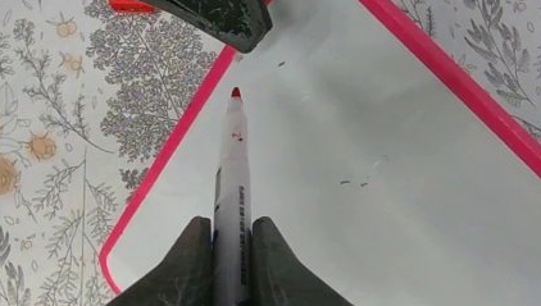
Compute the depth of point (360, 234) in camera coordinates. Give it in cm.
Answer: 23 cm
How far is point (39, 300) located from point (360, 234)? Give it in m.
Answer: 0.28 m
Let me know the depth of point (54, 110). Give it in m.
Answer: 0.41 m
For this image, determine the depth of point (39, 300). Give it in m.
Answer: 0.40 m
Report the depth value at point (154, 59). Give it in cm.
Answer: 42 cm
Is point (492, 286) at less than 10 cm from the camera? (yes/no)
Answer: No
